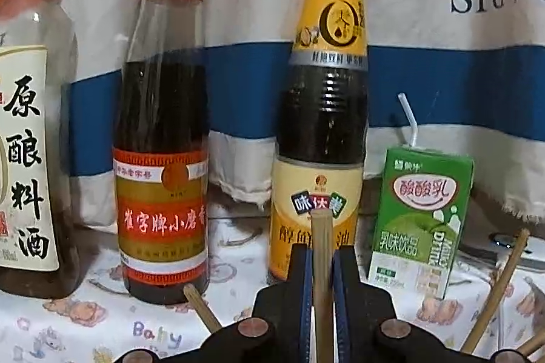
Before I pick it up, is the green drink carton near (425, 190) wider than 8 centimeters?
no
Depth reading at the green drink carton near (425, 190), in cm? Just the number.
25.5
